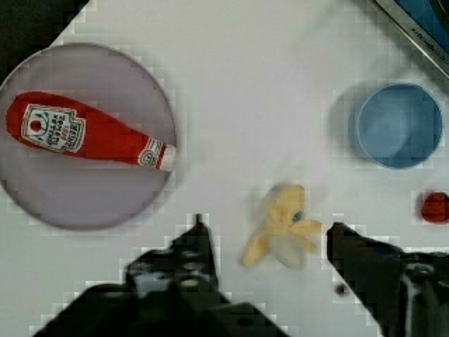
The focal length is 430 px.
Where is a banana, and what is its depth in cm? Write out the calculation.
Position in the image: (281, 225)
Opposite edges: (265, 222), (316, 249)
Apparent size = √((316 - 265)² + (249 - 222)²) = 58 px
Physical size ≈ 7.9 cm
Distance from the camera = focal length × physical size / apparent size = 430 × 7.9 / 58 = 58.6 cm
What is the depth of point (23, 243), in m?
0.58
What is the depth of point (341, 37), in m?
0.60
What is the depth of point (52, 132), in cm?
53.0
